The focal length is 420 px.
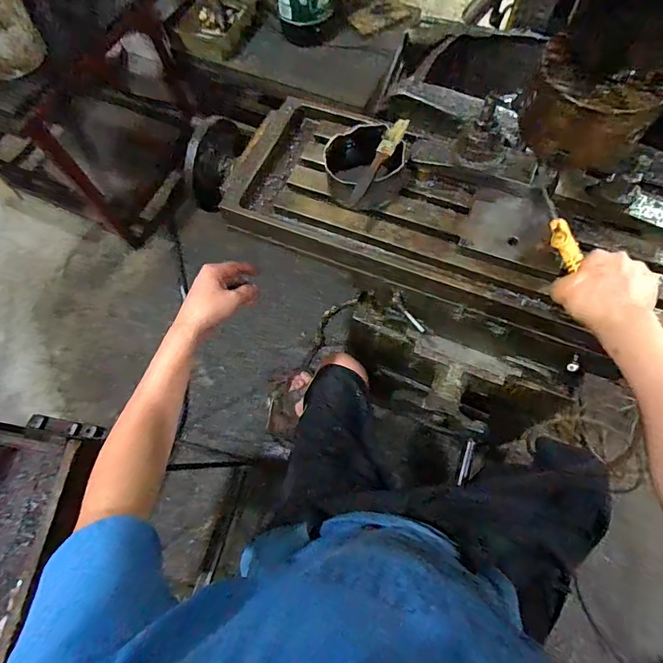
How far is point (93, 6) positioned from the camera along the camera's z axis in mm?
1246

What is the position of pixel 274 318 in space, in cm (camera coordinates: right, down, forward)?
(-19.9, -4.6, 145.9)

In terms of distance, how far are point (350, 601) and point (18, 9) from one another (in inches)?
54.31

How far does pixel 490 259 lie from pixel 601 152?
0.167m

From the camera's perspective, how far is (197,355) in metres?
1.416

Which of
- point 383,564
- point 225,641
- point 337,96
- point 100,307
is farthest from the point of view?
point 100,307

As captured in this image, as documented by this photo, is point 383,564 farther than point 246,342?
No

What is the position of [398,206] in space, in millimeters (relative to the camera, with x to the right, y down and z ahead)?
(94, -176, 587)

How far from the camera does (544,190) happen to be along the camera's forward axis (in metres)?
0.550

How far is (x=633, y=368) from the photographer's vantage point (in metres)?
0.382

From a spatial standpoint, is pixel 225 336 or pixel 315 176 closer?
pixel 315 176

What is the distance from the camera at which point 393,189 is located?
0.604 m

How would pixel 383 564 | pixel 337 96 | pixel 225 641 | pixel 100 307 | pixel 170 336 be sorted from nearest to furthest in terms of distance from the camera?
pixel 225 641 < pixel 383 564 < pixel 170 336 < pixel 337 96 < pixel 100 307

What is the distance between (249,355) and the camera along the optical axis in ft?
4.783

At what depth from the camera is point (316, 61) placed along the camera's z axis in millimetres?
1291

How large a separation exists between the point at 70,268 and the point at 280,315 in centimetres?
87.8

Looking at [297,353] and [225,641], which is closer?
[225,641]

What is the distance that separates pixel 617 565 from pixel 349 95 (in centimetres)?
156.1

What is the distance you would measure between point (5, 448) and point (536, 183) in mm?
838

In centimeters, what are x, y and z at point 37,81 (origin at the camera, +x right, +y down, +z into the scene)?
(-78.9, -67.1, 112.5)

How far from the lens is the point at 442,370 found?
0.694 metres

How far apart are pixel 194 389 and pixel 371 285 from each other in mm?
980

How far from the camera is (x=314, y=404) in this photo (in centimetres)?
70.2
